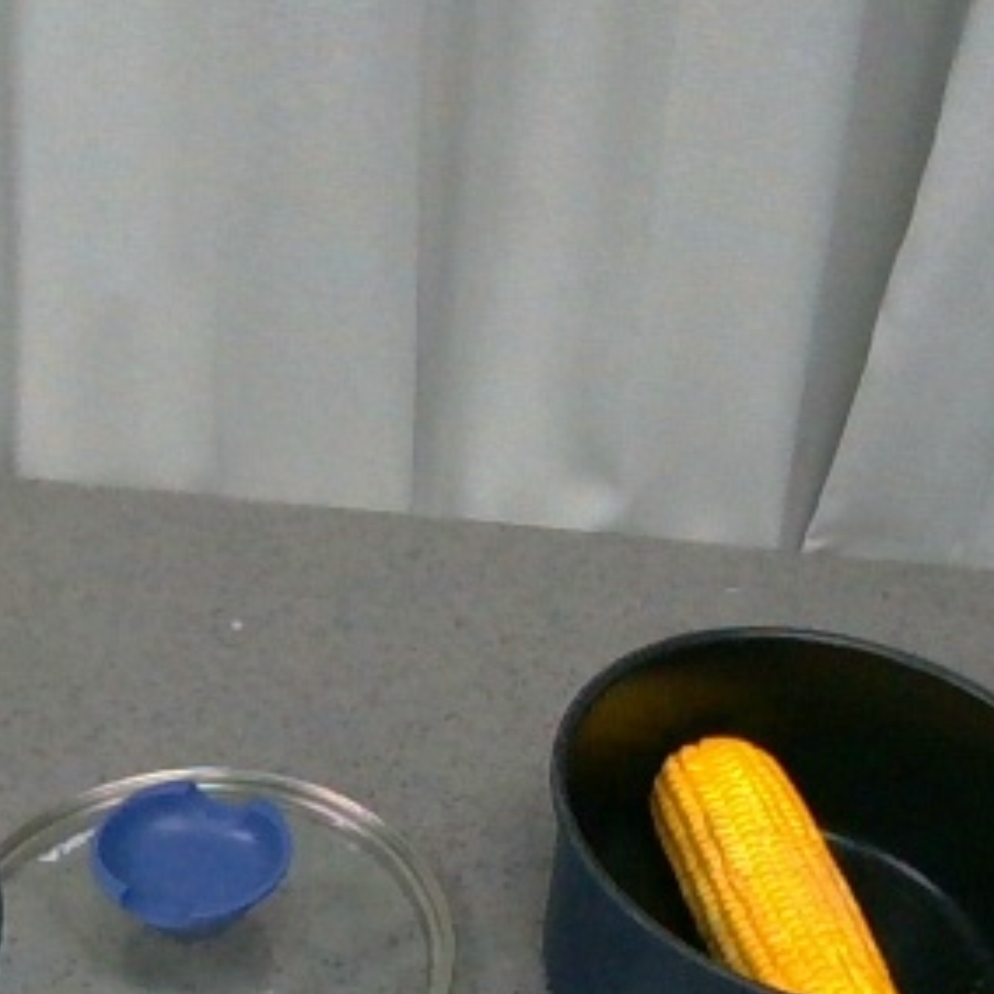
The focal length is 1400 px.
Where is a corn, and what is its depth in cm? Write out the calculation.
Pixel: (771, 901)
Edge pixels: (698, 926), (836, 857)
Size in the image = sqrt((836 - 698)^2 + (926 - 857)^2) = 154 px
Actual size ≈ 4.9 cm
Depth = focal length * actual size / size in the image = 1400 * 4.9 / 154 = 44.5 cm
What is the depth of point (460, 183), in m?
0.63
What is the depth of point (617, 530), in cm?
71.5
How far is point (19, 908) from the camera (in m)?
0.48
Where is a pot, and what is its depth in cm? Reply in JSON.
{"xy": [974, 841], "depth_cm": 47.6}
